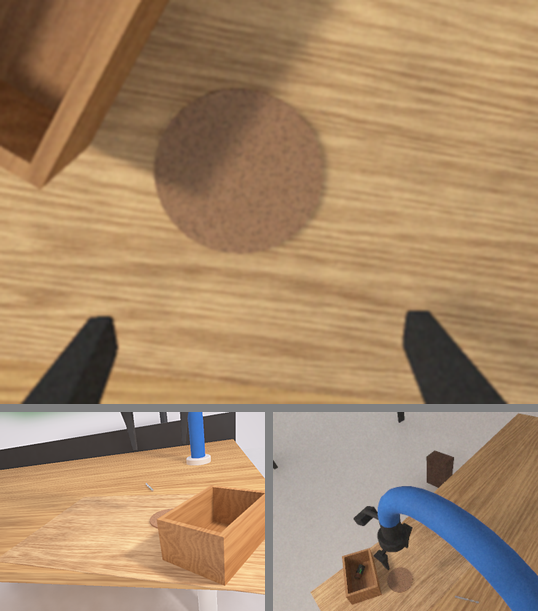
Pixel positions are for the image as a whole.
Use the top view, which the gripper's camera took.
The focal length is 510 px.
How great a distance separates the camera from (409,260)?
1.045 feet

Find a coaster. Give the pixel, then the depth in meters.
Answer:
(238,170), 0.291 meters

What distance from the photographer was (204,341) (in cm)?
33.2

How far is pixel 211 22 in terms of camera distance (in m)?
0.27

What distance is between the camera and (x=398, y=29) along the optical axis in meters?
0.27

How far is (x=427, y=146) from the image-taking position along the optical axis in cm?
29.5

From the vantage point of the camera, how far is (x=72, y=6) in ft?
0.86

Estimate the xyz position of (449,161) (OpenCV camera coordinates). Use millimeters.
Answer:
(104, -22, 299)

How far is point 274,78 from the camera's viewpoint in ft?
0.92

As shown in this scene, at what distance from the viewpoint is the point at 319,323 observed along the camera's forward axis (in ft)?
1.09
